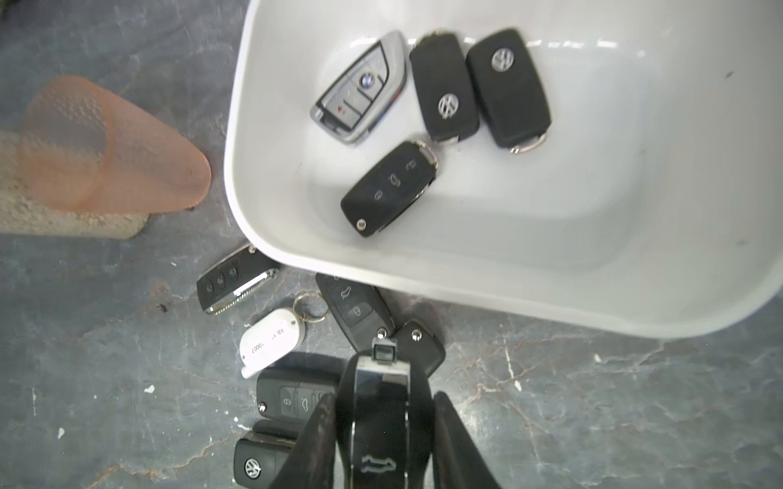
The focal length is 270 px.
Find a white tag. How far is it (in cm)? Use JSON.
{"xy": [273, 337], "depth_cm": 19.9}
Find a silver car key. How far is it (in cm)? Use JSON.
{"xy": [349, 109], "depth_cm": 18.7}
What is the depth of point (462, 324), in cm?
18.3
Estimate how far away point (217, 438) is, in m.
0.222
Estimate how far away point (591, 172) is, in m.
0.165
